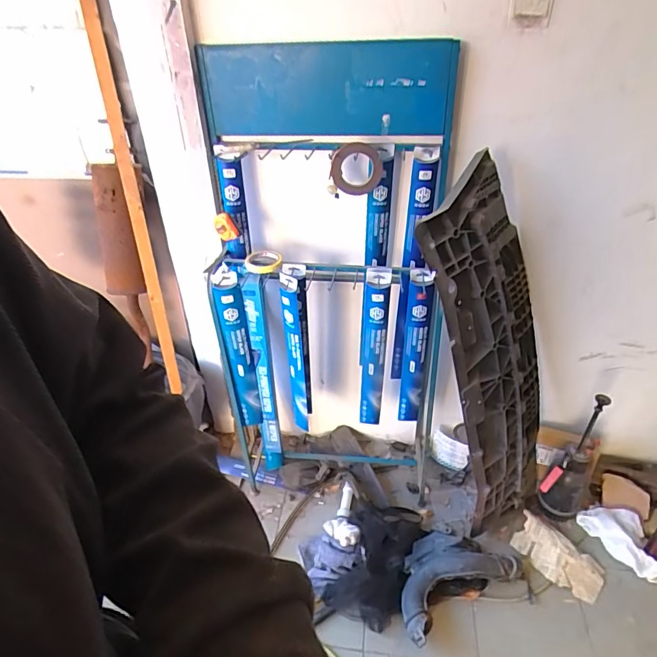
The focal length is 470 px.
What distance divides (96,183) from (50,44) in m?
0.350

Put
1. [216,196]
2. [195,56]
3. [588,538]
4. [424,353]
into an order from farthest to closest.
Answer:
[588,538]
[424,353]
[216,196]
[195,56]

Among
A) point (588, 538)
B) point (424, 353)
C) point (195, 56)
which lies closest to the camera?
point (195, 56)

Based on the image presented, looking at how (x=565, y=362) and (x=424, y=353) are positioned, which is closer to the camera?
(x=424, y=353)

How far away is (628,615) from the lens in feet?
4.236

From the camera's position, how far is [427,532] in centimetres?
148.7

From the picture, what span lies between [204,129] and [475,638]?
4.891 ft

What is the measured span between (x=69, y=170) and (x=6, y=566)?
1.513 m

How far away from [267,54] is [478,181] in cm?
53.3

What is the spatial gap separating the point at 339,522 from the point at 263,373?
0.538 metres

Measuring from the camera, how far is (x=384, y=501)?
1562 mm

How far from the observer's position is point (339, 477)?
1.619 m

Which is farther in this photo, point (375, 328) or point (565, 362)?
point (565, 362)

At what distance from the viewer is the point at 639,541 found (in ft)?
4.649

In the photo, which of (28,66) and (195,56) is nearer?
(195,56)

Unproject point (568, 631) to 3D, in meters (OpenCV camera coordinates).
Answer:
(0.652, 0.821, 1.268)

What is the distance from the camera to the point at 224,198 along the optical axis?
3.809ft

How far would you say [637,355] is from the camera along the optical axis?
1413 millimetres

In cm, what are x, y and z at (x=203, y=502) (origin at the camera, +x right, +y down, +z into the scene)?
(-7.8, 10.8, 29.1)

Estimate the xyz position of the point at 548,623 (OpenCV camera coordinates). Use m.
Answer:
(0.604, 0.810, 1.282)

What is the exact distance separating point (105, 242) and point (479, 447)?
124.2cm

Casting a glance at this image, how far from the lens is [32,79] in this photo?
4.241ft

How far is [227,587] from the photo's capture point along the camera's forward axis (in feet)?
0.812
